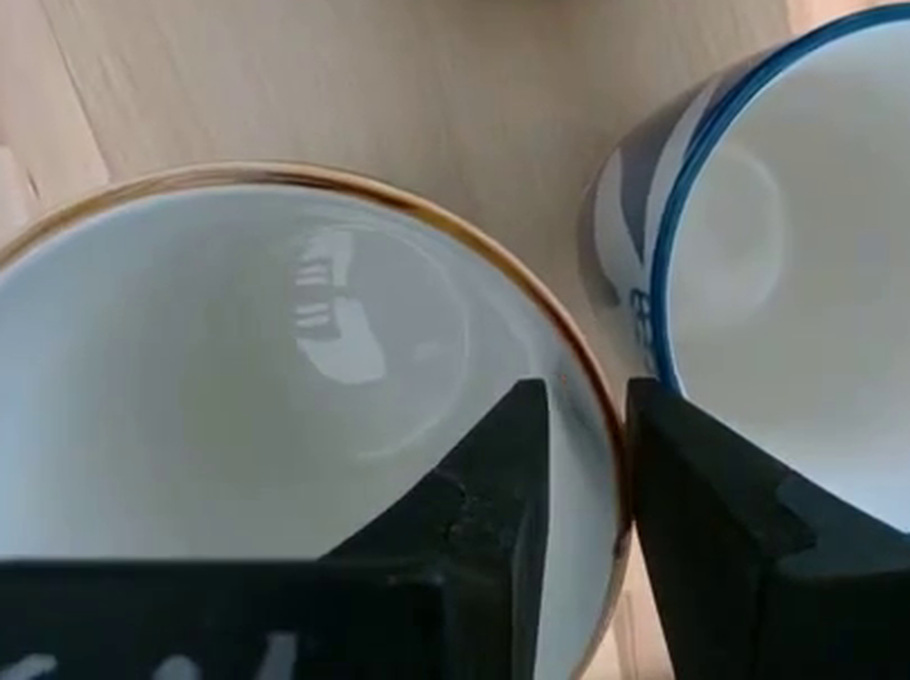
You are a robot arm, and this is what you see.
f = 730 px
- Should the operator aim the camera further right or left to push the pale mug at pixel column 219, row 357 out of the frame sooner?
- Right.
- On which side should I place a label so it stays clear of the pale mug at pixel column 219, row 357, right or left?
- Right.
